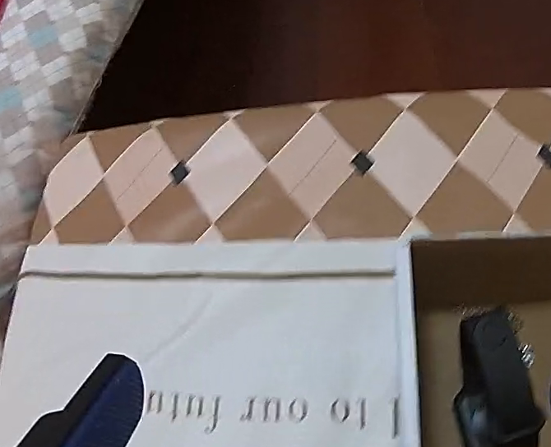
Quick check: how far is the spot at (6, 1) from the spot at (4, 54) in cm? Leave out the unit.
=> 9.7
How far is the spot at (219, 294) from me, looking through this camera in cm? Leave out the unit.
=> 28.5
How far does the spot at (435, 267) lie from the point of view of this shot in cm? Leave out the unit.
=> 21.7
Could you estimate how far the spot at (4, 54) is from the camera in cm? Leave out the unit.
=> 43.4
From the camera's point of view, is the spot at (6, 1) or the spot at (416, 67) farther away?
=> spot at (416, 67)
